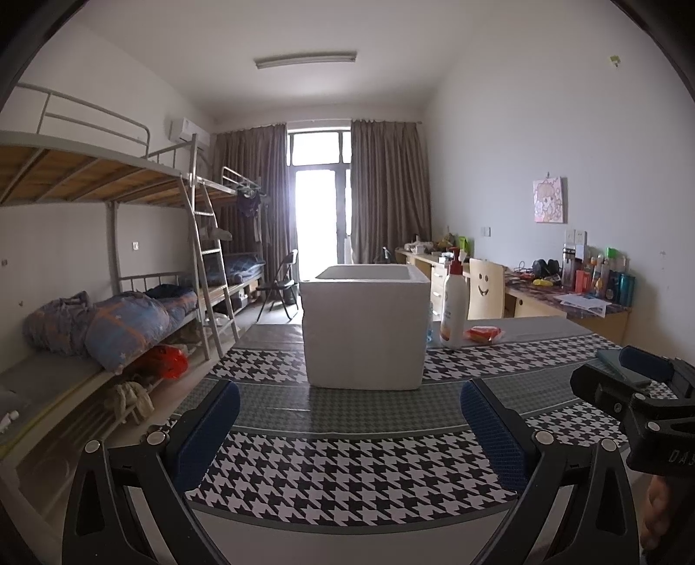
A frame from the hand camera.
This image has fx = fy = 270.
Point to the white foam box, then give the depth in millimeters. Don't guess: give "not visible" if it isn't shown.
x=365, y=322, 348 mm

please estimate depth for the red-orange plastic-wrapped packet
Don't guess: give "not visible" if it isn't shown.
514 mm

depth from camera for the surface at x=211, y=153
3333 mm

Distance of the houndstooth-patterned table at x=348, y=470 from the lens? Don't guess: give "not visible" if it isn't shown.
231 mm

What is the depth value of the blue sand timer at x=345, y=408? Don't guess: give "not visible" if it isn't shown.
not visible

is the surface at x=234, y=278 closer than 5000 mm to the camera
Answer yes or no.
yes

